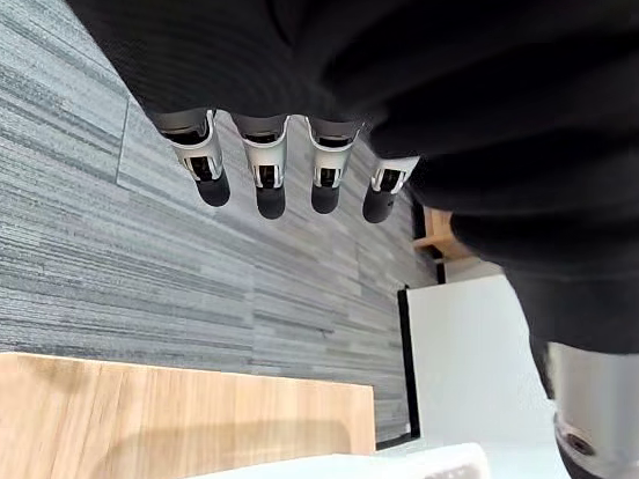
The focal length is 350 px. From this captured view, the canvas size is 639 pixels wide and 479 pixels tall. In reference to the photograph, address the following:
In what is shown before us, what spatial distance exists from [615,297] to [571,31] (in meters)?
0.049

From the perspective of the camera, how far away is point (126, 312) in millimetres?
674

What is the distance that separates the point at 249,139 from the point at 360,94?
3.80 inches

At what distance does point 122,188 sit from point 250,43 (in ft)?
2.477

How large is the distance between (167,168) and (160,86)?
0.781 m

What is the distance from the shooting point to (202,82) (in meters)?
0.079

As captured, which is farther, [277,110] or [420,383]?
[420,383]

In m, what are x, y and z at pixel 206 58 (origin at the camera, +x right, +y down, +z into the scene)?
(-0.021, -0.034, 0.070)

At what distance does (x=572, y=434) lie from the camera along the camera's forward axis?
0.111m

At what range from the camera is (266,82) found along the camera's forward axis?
2.94 inches

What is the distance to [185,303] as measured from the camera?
0.769m

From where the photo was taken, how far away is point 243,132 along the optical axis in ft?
0.466

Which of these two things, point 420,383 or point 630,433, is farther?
point 420,383

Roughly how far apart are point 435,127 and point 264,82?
3.7cm

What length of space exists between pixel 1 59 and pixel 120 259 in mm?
368

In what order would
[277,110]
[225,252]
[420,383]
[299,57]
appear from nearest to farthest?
[299,57] < [277,110] < [225,252] < [420,383]

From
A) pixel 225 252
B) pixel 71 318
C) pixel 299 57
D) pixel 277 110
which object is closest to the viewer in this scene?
pixel 299 57

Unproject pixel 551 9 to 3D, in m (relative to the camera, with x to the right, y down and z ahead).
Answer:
(0.027, -0.026, 0.040)

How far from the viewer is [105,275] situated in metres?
0.661

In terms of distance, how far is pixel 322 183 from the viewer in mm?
185

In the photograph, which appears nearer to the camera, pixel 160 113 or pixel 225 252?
pixel 160 113

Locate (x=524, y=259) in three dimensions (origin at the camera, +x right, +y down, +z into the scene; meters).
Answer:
(0.040, 0.004, 0.066)

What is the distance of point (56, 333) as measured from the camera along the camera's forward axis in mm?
586
